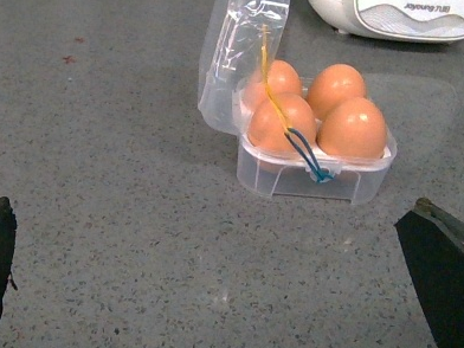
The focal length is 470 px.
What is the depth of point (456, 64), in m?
0.510
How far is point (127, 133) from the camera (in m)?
0.365
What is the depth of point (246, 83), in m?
0.287
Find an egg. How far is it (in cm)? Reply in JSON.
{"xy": [353, 129], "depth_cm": 29.1}
